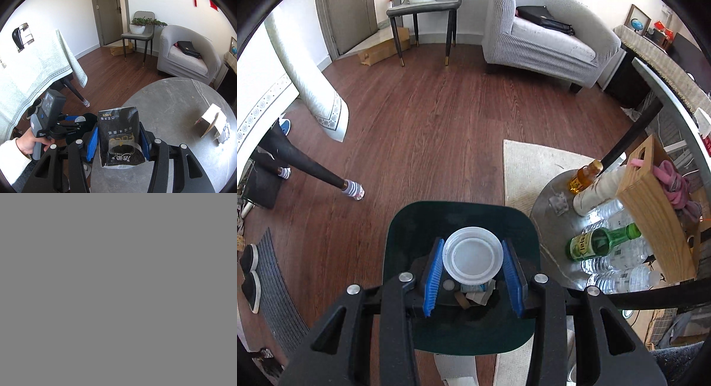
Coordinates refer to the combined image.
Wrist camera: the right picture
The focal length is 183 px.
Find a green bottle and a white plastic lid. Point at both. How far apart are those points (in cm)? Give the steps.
Green bottle: at (601, 241), depth ~ 28.8 cm
White plastic lid: at (473, 257), depth ~ 11.3 cm
Offset across the image ~ 26.1 cm
Depth offset = 28.8 - 11.3 = 17.5 cm
Straight-line distance = sqrt(offset across the image**2 + depth offset**2) = sqrt(26.1**2 + 17.5**2) = 31.4 cm
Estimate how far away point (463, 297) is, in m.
0.42
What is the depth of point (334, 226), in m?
0.49
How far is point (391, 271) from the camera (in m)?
0.23
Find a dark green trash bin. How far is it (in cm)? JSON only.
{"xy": [420, 220], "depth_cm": 27.5}
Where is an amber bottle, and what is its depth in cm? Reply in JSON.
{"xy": [585, 177], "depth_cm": 39.2}
